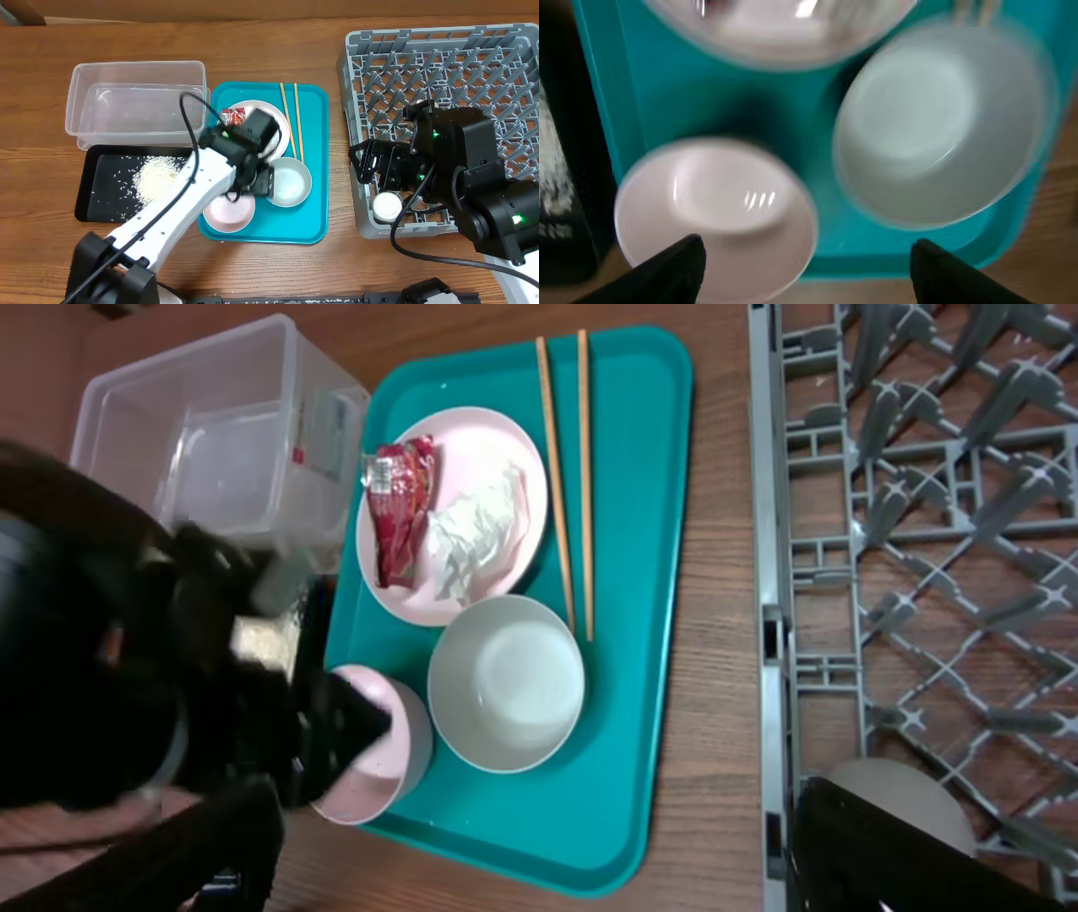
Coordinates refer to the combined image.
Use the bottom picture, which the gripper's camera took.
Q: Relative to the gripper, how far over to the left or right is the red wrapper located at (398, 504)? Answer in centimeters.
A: Just about 11.9 cm to the left.
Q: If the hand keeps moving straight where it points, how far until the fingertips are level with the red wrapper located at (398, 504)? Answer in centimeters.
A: 39.1 cm forward.
